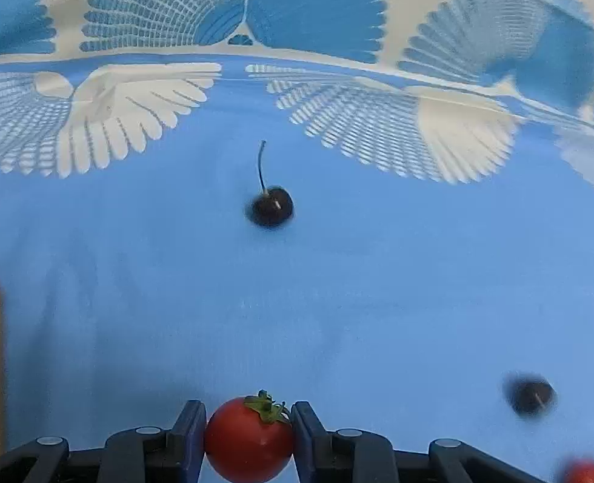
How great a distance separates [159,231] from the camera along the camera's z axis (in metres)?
0.279

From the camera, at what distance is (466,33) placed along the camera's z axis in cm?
40.3

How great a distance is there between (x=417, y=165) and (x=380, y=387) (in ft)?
0.619

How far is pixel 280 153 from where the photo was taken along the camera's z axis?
33.4cm

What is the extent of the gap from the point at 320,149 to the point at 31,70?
26.8 cm

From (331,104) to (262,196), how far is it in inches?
5.22

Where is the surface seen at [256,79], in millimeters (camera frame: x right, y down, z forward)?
(-32, -141, 371)

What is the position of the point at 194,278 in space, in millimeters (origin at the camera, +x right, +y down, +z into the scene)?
(-61, 22, 266)

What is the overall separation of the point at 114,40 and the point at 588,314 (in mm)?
459

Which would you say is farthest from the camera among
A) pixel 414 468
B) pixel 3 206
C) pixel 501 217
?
pixel 501 217

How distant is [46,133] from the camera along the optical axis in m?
0.307

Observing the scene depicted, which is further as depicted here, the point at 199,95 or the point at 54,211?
the point at 199,95

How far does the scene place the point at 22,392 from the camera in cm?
20.9

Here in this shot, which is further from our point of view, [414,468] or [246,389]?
[246,389]

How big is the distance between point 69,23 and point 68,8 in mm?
15

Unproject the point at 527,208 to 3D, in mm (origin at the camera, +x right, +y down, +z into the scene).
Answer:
(204, -35, 362)

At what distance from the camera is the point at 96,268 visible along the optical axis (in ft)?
0.847

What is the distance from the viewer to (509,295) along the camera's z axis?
1.006 ft

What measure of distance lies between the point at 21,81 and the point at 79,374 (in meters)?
0.282

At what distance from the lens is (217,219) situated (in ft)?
0.957

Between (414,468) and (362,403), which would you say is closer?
(414,468)

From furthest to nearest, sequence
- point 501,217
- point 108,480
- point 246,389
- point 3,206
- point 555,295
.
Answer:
point 501,217, point 555,295, point 3,206, point 246,389, point 108,480

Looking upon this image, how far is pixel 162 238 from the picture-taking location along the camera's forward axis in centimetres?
27.7
